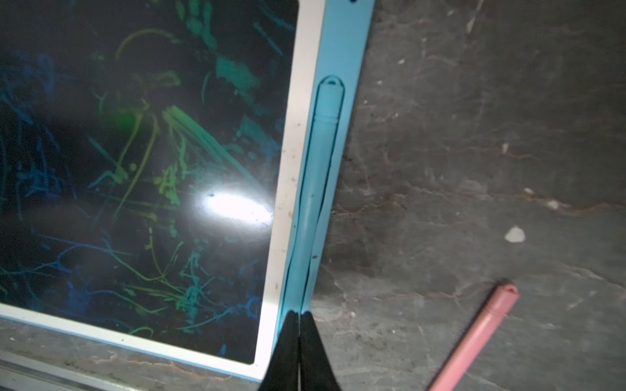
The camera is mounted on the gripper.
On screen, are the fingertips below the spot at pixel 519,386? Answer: No.
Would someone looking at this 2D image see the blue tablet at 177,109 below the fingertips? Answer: No.
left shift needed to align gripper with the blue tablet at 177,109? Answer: yes
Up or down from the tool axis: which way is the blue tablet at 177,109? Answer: The gripper should go up.
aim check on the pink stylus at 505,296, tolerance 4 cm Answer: no
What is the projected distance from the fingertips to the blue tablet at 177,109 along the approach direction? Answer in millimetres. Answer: Close to 33 mm.
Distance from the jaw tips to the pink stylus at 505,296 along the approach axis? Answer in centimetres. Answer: 0.9 cm from the fingertips.
